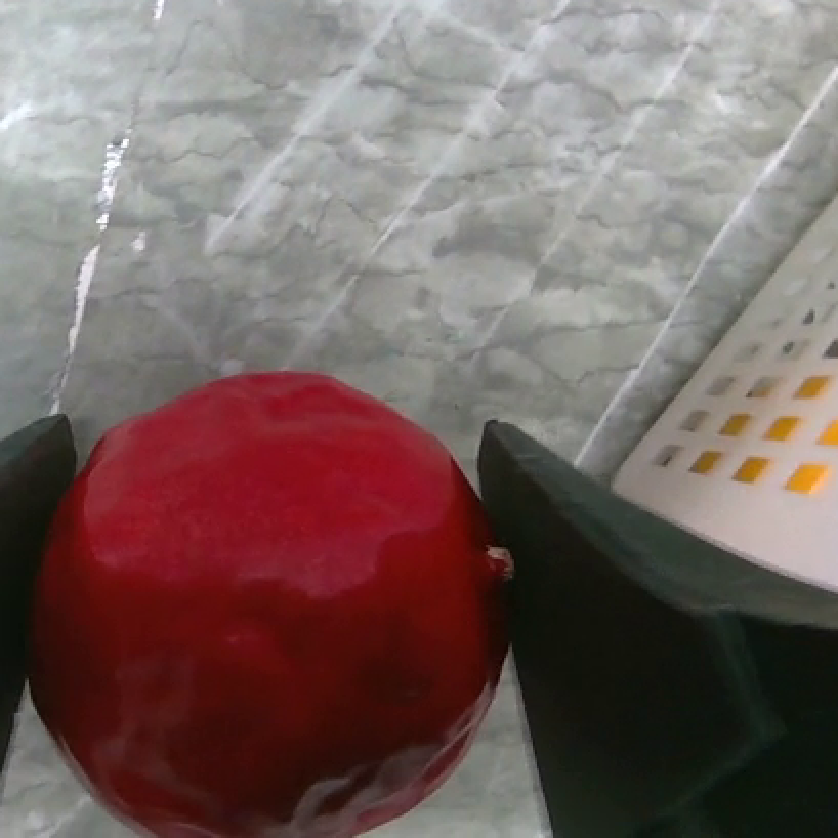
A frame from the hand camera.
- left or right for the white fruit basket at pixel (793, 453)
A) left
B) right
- B)
